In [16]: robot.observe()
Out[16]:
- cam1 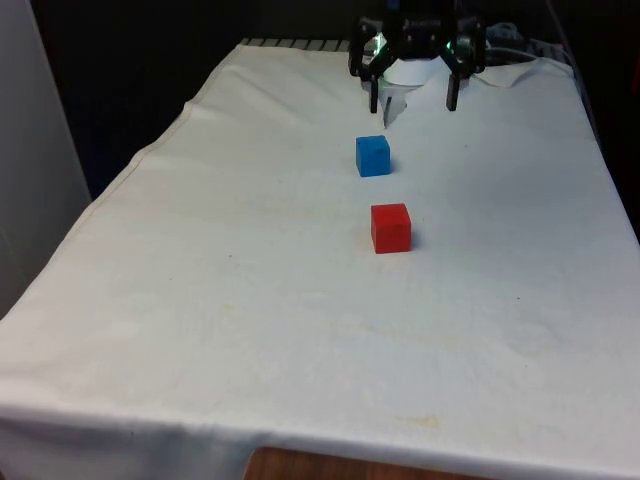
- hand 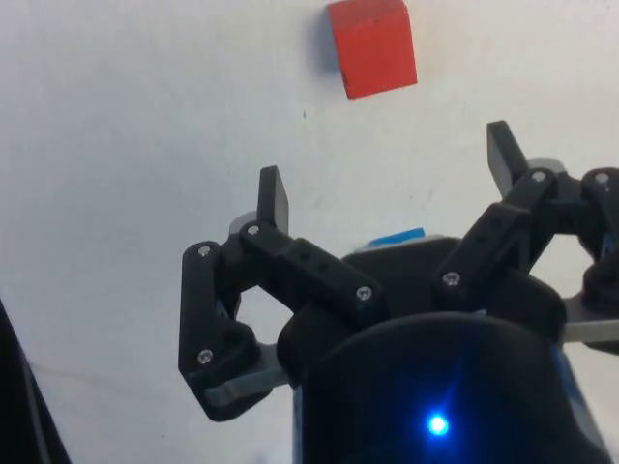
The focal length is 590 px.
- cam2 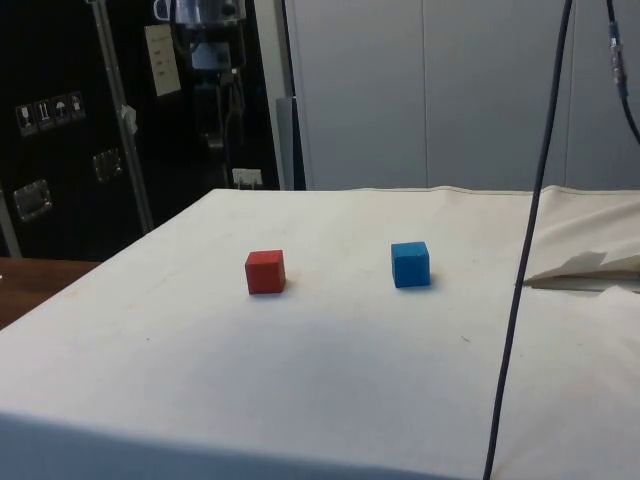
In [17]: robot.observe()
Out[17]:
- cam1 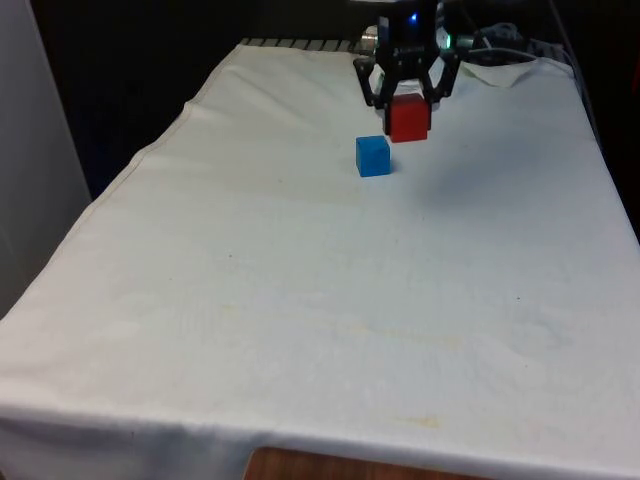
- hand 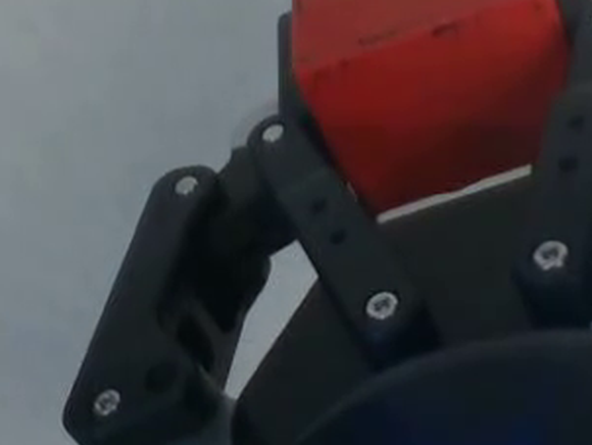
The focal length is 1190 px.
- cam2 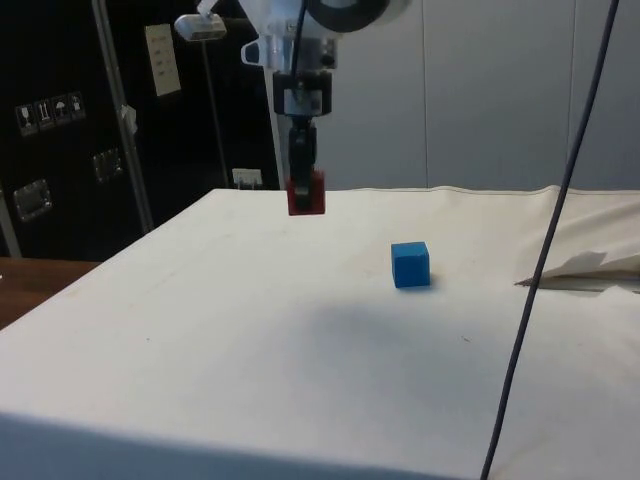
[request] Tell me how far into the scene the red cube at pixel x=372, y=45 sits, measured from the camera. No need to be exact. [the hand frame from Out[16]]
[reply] Around 38 cm.
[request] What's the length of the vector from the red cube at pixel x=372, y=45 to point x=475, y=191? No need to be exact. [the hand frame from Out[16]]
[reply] Around 19 cm.
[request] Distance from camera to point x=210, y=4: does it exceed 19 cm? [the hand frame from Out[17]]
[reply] Yes.
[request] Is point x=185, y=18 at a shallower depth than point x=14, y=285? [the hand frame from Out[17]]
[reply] Yes.
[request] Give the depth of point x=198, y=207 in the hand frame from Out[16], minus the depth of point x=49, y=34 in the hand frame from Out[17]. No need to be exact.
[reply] 9 cm.
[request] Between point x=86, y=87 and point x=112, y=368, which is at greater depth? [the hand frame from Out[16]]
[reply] Point x=112, y=368.
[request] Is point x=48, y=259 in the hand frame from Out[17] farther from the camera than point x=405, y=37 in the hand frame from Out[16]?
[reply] Yes.
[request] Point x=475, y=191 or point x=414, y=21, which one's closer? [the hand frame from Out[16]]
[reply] Point x=414, y=21.
